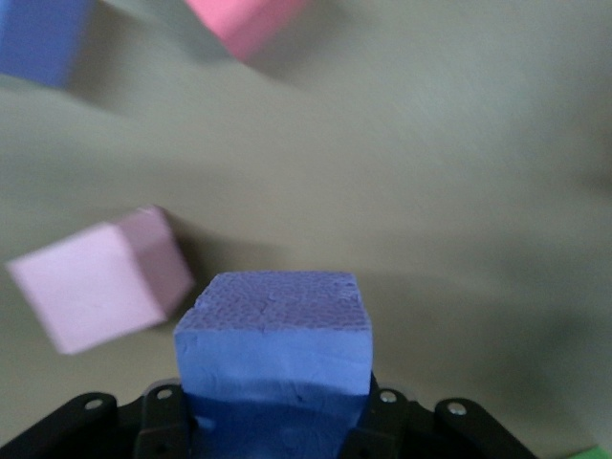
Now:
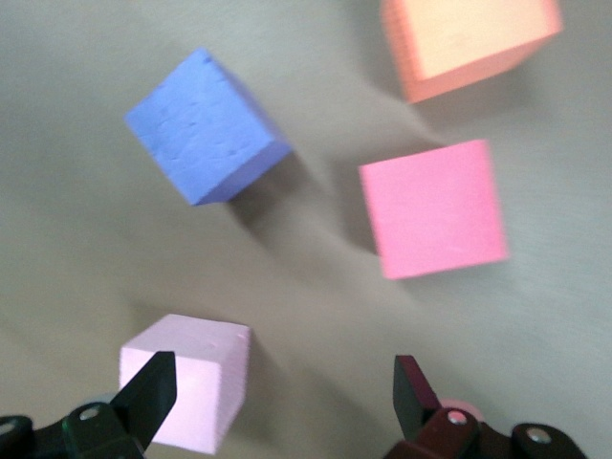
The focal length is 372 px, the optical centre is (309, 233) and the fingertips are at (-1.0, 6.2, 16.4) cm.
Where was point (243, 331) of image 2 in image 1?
[149, 208]
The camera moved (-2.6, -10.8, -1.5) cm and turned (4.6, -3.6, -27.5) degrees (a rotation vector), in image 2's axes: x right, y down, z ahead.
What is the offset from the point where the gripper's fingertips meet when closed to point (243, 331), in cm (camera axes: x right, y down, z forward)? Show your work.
Match in image 1: (149, 208)
Lens distortion: small
Without the rotation = (149, 208) rotated by (-4.6, 3.6, 27.5) degrees = (198, 174)
Disparity in y = 174 − 331 = -157 px
Pixels from centre = 174 − 233 = -59 px
Depth = (focal length × move down − pixels from centre × move ahead) / disparity = (372 × (-10.8) − (-59) × (-1.5)) / (-157) = (-4017.6 − 88.5) / (-157) = -4106.1 / (-157) = 26.2 cm
Right of the camera = (x − centre x) × depth / focal length = (243 − 309) × 26.2 / 372 = -4.6 cm
Down from the camera = (y − centre y) × depth / focal length = (331 − 233) × 26.2 / 372 = 6.9 cm
From the fingertips = (right, down, depth) − fingertips = (-4.6, 6.9, 26.2) − (-1.0, 6.2, 16.4) = (-3.6, 0.7, 9.8) cm
Would the fingertips close on that exact spot? no
